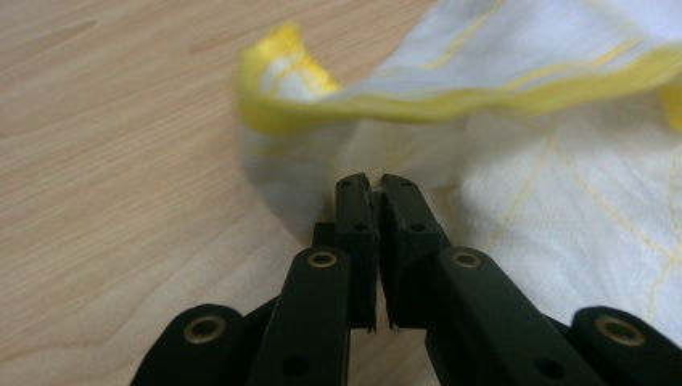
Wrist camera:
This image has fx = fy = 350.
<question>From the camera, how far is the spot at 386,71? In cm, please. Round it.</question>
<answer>14 cm.</answer>
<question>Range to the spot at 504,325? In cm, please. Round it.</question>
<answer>5 cm.</answer>
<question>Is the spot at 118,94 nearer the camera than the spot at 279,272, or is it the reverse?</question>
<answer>The spot at 279,272.</answer>
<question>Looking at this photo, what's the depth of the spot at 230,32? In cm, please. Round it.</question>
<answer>17 cm.</answer>
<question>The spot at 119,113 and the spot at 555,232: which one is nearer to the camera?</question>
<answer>The spot at 555,232.</answer>
